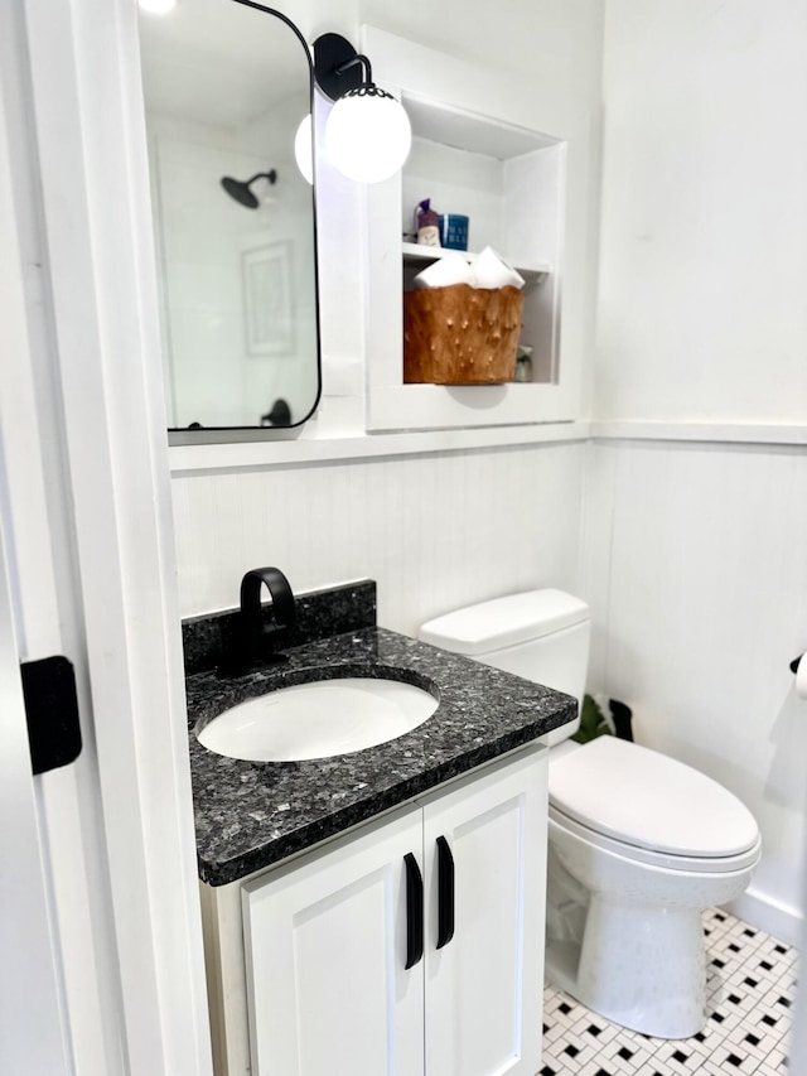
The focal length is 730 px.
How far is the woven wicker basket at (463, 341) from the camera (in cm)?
152.4
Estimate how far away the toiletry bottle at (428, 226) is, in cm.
152.5
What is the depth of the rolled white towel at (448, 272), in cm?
147.9
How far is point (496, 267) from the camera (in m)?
1.51
